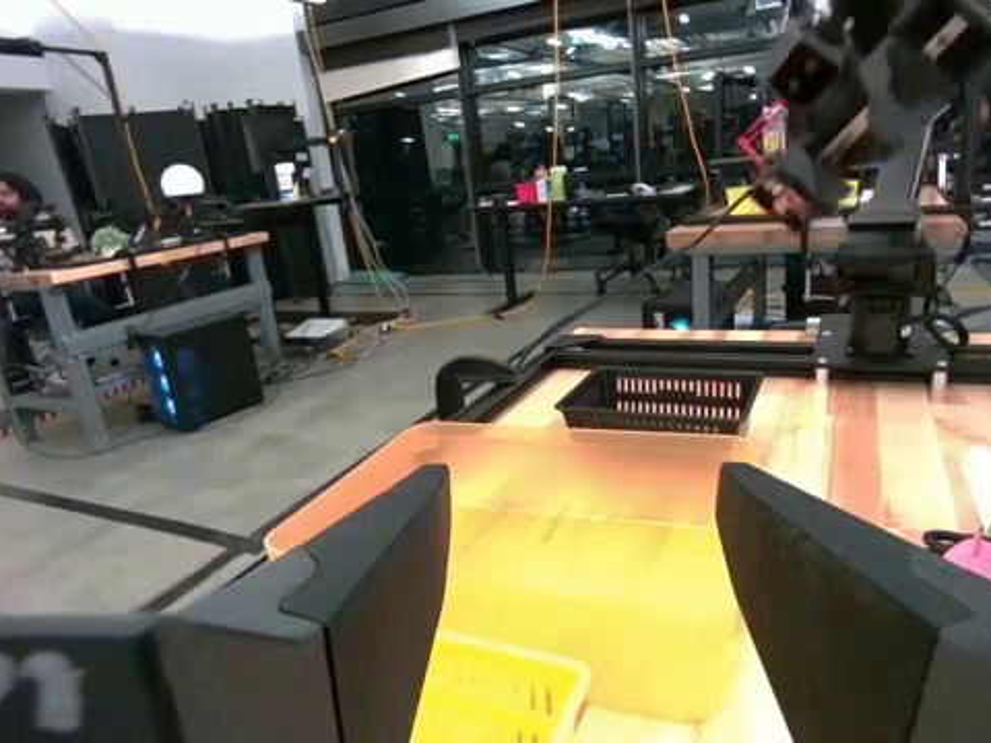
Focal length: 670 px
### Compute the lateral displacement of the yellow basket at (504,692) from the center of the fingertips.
From here, 2.1 cm left.

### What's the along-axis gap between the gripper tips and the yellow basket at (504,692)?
12.3 cm.

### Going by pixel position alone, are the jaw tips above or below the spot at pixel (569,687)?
The jaw tips appear above the spot at pixel (569,687) in the frame.

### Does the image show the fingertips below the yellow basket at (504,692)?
No.

